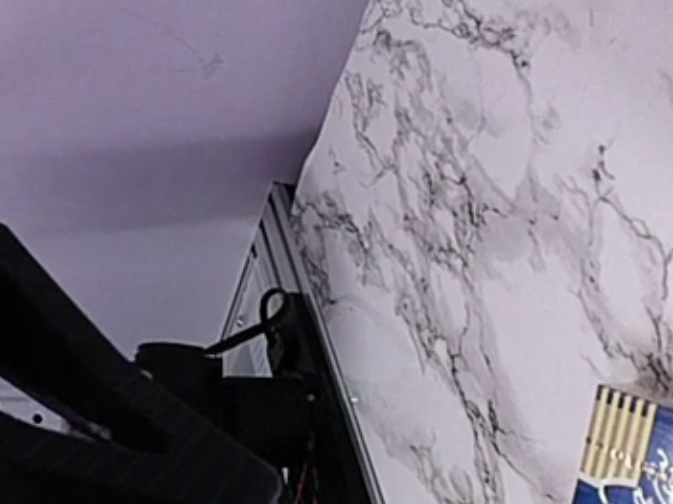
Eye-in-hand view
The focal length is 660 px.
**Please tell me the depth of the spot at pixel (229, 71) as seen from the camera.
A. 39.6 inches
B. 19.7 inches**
B.

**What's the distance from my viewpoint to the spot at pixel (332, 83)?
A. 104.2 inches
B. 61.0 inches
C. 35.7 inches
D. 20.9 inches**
D.

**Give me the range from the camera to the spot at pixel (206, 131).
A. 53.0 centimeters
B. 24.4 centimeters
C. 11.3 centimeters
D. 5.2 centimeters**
A.

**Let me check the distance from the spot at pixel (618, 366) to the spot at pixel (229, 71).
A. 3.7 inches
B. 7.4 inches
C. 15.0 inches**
C.

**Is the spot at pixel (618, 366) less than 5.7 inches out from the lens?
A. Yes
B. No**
B.

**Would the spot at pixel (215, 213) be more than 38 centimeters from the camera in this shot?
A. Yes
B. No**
A.

